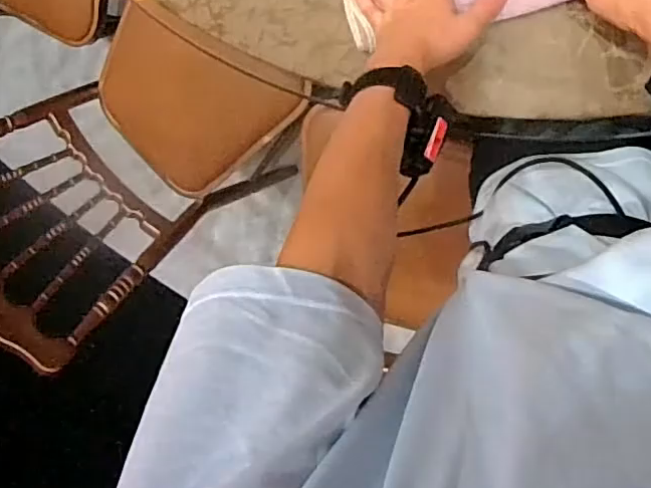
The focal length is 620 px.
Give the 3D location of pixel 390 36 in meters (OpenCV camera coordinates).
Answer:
(0.053, -0.173, 0.498)

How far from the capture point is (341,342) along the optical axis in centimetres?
31.8

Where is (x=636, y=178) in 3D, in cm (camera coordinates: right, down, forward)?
(25.4, -4.6, 46.5)

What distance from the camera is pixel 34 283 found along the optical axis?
2.809 feet

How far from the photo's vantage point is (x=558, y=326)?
299 millimetres

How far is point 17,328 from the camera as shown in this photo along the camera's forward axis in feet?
2.618

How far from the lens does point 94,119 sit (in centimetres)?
140.9

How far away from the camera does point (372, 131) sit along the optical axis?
0.411 metres

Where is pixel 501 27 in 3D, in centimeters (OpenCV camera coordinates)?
(16.0, -19.7, 52.7)

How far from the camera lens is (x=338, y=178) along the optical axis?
39.1 centimetres

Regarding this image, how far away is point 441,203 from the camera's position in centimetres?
96.1

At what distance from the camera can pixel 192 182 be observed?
1.049 meters
